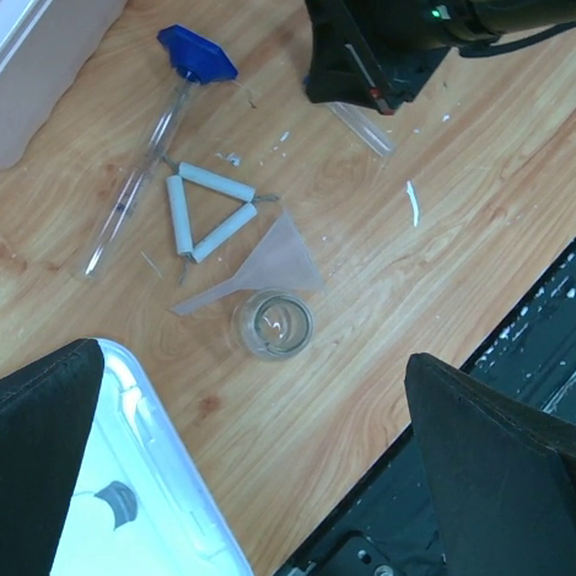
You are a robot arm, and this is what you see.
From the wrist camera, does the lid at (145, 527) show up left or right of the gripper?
Horizontally, the lid at (145, 527) is offset from the gripper to the left.
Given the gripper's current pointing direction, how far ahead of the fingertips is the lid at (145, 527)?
The axial distance from the jaws to the lid at (145, 527) is 2.2 cm.
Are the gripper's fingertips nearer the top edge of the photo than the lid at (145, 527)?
Yes.
